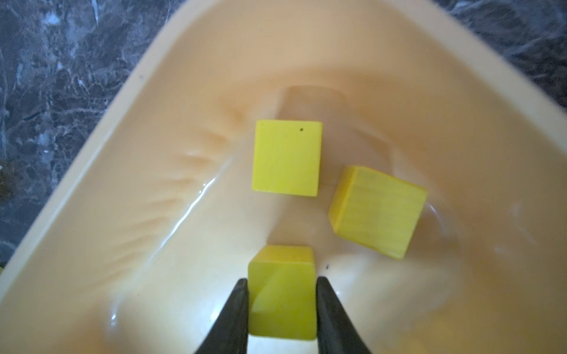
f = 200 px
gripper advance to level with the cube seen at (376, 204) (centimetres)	0.6
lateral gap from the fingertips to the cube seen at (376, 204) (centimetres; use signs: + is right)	3.8
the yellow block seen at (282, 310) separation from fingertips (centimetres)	1.1
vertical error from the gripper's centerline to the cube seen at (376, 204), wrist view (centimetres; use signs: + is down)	-4.1
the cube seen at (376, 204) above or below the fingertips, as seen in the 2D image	above
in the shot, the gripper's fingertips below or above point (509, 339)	above
